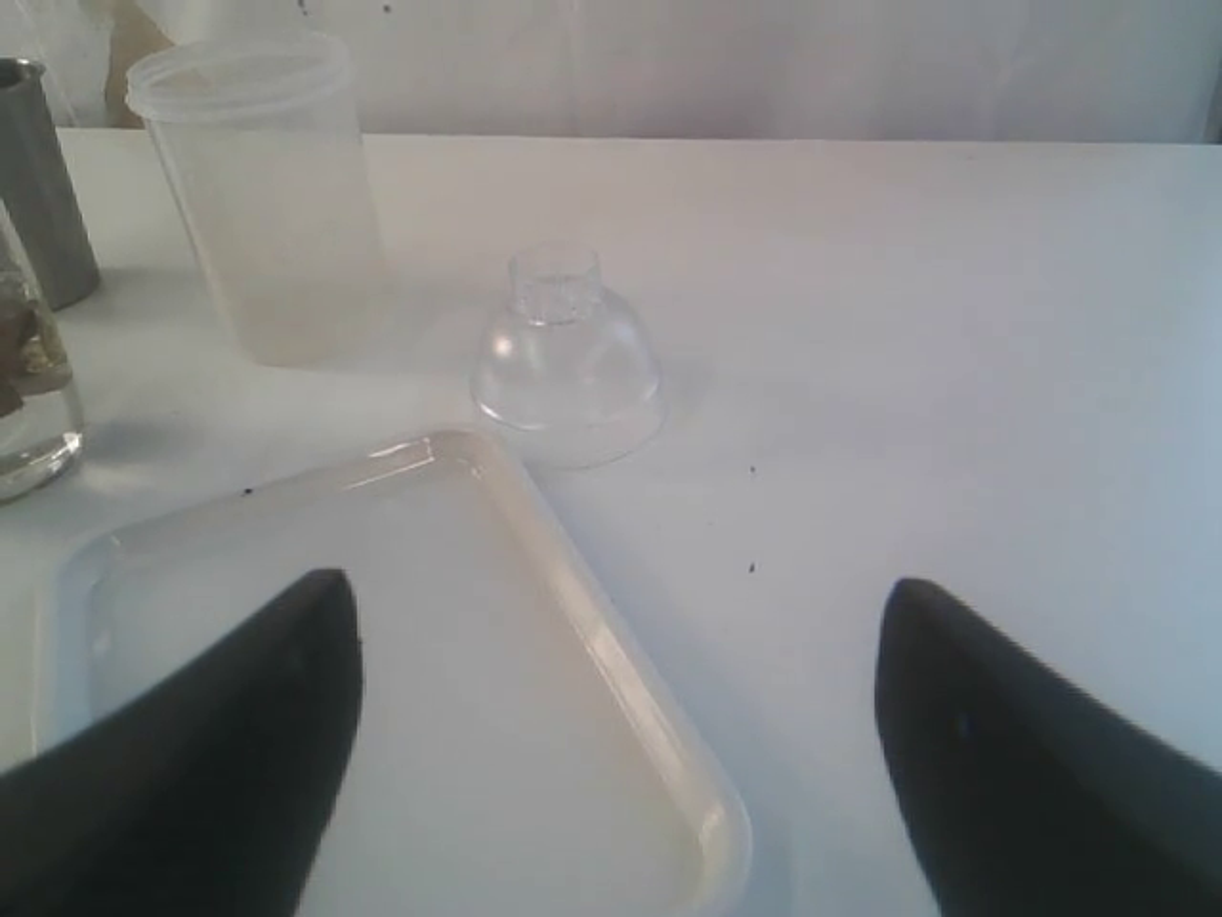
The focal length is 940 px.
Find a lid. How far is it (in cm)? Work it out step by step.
Position in the image: (566, 362)
Opposite edges: (518, 258), (596, 463)
Size in pixels = √((596 - 518)² + (463 - 258)²) = 219 px
True size ≈ 10.0 cm
Depth = focal length · true size / size in pixels = 940 · 10.0 / 219 = 42.9 cm
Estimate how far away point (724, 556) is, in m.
0.354
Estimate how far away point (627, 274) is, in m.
0.550
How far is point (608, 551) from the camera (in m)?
0.360
